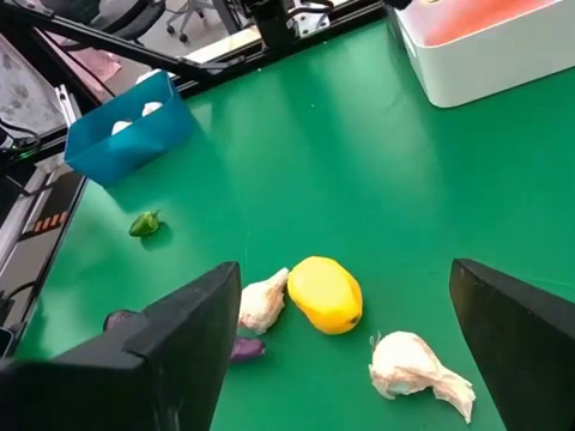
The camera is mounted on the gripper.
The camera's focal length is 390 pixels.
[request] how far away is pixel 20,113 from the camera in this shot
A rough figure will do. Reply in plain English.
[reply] The range from the camera to pixel 20,113 is 2.75 m.
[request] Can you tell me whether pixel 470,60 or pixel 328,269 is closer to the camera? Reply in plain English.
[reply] Comparing how far pixel 470,60 and pixel 328,269 are from the camera, the nearer is pixel 328,269.
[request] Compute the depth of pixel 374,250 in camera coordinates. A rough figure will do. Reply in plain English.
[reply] The range from the camera to pixel 374,250 is 0.35 m.
